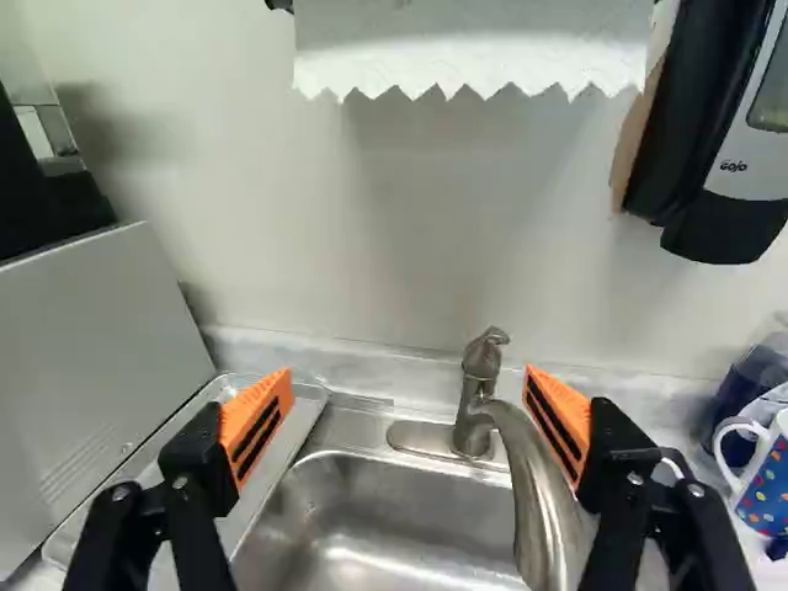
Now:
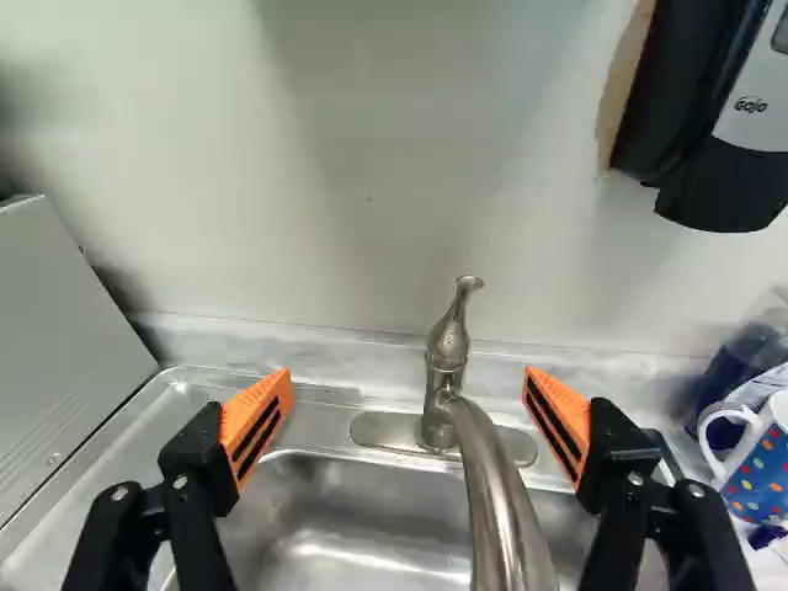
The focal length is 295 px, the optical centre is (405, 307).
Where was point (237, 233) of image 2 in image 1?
[299, 257]
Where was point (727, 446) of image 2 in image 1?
[743, 464]
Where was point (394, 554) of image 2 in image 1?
[421, 563]
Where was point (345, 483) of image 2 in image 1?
[378, 485]
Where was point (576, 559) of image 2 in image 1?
hidden
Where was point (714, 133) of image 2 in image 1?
[705, 186]
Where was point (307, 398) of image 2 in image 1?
[344, 406]
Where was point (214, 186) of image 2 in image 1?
[287, 219]
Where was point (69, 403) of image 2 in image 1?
[146, 397]
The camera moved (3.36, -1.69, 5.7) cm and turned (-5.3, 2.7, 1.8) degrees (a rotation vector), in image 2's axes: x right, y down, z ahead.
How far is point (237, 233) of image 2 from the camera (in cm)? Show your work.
Match in image 1: (299, 257)
Lens distortion: small
Corrected for the turn = (299, 257) rotated by (5.3, -2.7, -1.8) degrees = (279, 231)
Shift in x = 279 − 237 = 42 px
Pixels from centre = 279 − 405 = -126 px
Depth = (focal length × move right − pixels from centre × move ahead) ÷ shift = (295 × 3.36 − (-126) × 5.7) ÷ 42 = (991.2 − (-718.2)) ÷ 42 = 1709.4 ÷ 42 = 40.7 cm
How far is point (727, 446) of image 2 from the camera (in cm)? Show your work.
Match in image 1: (743, 464)
Lens distortion: too large to triangulate
Depth ≈ 34.9 cm
